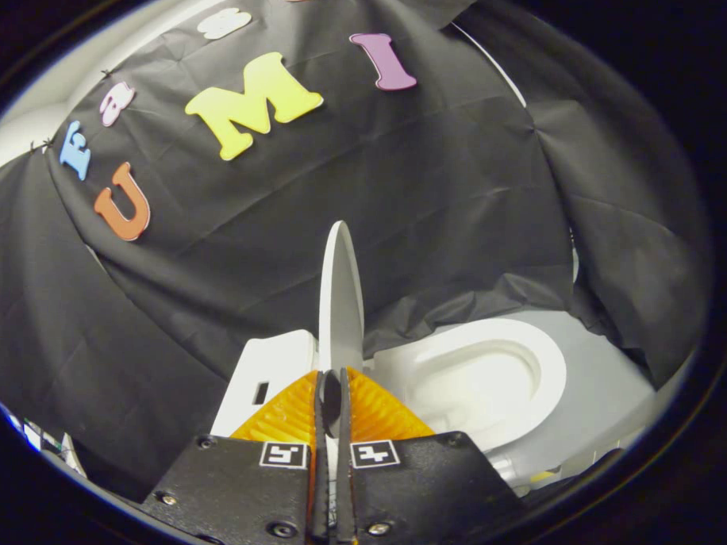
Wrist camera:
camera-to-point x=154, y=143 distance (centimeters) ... 58.1
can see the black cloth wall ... Y
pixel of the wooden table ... no wooden table visible
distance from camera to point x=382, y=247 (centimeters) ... 103.9
